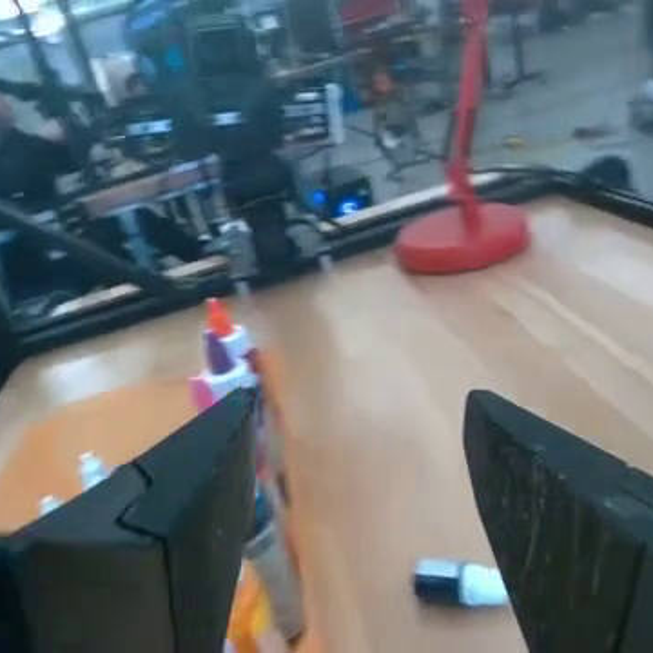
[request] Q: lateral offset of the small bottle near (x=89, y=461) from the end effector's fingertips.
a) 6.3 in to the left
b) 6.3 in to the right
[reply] a
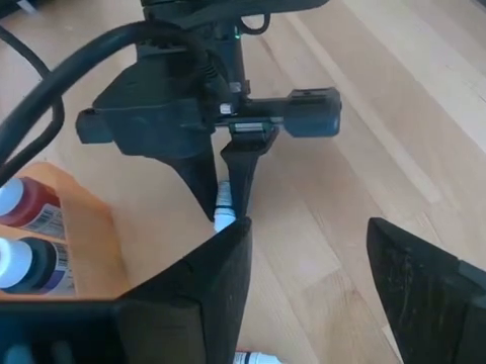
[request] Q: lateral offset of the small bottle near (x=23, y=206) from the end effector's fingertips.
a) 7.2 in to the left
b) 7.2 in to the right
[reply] a
